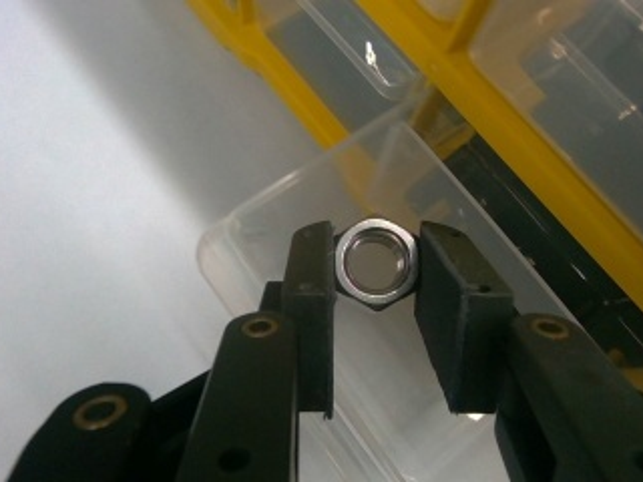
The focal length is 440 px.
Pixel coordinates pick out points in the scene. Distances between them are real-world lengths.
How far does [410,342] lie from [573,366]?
6.59 inches

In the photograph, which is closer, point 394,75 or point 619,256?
point 619,256

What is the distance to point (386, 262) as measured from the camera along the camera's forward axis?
92 millimetres

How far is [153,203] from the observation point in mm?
235

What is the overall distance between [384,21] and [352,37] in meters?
0.020

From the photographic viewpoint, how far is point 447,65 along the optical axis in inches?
5.09

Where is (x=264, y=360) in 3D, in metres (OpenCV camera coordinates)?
(-0.008, 0.017, 0.063)

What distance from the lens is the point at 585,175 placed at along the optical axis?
0.119 m

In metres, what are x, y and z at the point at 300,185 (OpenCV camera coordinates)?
(-0.012, -0.031, 0.245)

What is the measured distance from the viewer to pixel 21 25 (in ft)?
0.864

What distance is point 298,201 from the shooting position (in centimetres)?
24.2

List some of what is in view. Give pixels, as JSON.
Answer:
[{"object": "clear drawer", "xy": [262, 215]}]

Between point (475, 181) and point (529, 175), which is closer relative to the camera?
point (529, 175)

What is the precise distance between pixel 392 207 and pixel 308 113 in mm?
69

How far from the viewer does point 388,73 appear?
0.149 metres

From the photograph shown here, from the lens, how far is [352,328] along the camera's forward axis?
224 millimetres

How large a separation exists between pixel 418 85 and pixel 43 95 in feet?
0.720

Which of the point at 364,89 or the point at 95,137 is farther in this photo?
the point at 95,137
